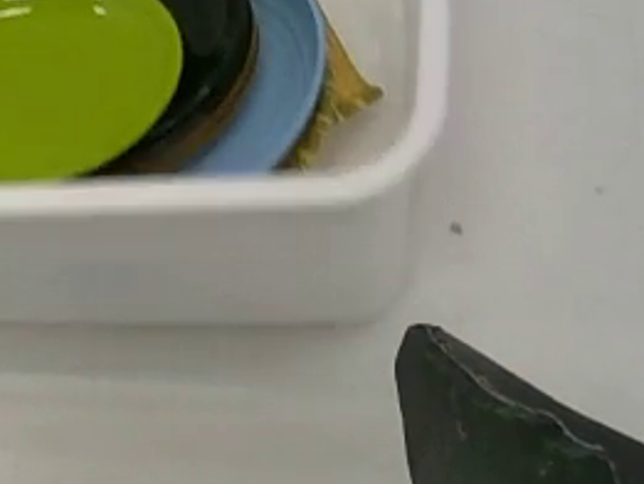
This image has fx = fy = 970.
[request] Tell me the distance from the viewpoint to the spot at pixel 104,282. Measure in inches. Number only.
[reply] 16.6
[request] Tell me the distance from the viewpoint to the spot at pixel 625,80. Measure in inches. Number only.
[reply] 21.3
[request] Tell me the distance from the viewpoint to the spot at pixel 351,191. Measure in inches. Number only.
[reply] 12.9
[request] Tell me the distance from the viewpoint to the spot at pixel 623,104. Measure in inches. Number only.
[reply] 21.0
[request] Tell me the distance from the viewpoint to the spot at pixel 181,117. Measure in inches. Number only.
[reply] 17.5
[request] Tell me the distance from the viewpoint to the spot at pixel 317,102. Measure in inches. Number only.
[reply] 17.5
